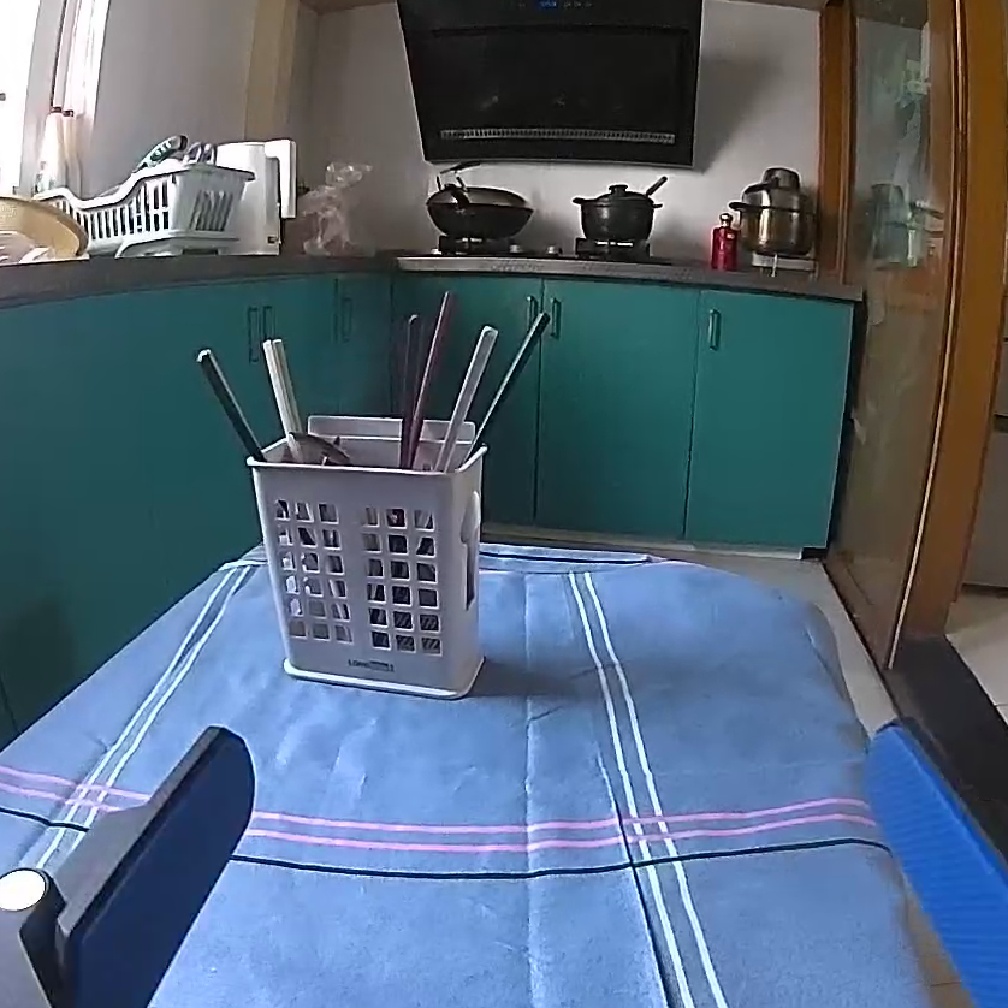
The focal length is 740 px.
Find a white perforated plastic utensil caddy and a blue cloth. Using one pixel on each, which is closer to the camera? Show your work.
White perforated plastic utensil caddy: at (371, 550), depth: about 45.2 cm
Blue cloth: at (605, 887), depth: about 32.4 cm
Compare the depths: 32.4 < 45.2
Answer: blue cloth
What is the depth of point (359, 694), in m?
0.48
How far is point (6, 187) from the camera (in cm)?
108.8
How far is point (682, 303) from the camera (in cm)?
189.4
